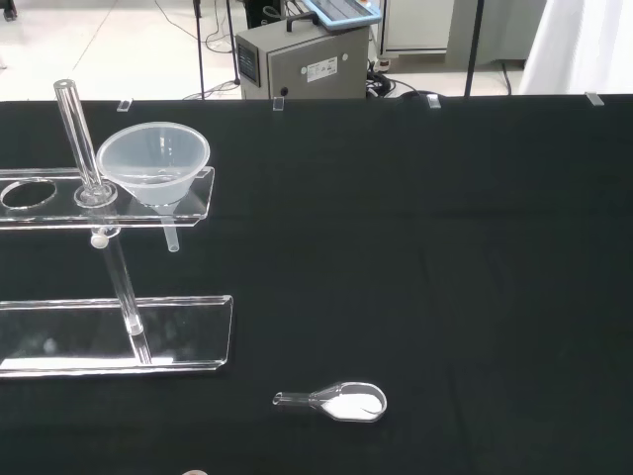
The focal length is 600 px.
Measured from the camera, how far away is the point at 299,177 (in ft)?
2.873

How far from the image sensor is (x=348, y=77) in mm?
2022

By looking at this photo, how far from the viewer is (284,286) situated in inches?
27.70

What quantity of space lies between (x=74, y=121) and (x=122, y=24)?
2.954m

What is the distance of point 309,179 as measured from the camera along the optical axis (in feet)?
2.858

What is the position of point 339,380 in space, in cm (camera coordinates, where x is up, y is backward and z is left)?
(-14.1, -60.1, -2.0)

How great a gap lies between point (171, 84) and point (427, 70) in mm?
1111

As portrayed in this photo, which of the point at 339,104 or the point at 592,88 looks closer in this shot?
the point at 339,104

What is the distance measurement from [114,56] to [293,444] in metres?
2.676

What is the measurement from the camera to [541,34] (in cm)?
146.3

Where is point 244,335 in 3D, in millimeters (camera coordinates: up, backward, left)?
(-104, -646, 80)

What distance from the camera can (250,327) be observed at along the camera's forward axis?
656mm

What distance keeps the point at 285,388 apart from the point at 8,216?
292mm

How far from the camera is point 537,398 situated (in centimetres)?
58.8

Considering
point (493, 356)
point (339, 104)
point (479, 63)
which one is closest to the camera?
point (493, 356)

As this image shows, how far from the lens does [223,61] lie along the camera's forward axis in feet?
9.110

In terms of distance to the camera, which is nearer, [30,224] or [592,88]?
[30,224]

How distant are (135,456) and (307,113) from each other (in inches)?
25.44

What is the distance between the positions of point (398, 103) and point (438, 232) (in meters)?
0.350

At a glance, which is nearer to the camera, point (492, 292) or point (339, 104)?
point (492, 292)

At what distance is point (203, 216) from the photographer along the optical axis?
503 mm

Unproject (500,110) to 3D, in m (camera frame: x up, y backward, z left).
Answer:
(0.218, -1.031, -0.308)

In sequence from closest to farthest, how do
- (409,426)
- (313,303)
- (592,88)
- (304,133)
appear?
(409,426), (313,303), (304,133), (592,88)
